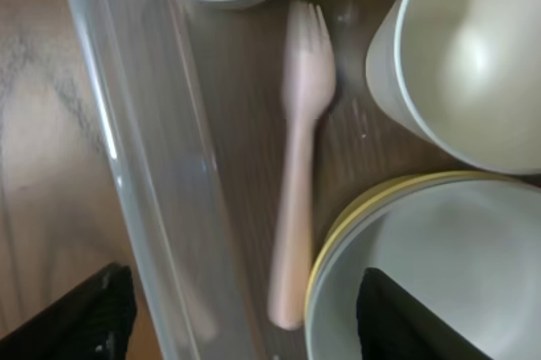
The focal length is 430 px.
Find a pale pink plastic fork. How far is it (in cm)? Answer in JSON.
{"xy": [293, 159], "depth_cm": 21.1}
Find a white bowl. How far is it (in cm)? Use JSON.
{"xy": [471, 285], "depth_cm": 21.3}
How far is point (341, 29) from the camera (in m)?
0.207
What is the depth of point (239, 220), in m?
0.224
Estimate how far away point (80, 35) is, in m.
0.215
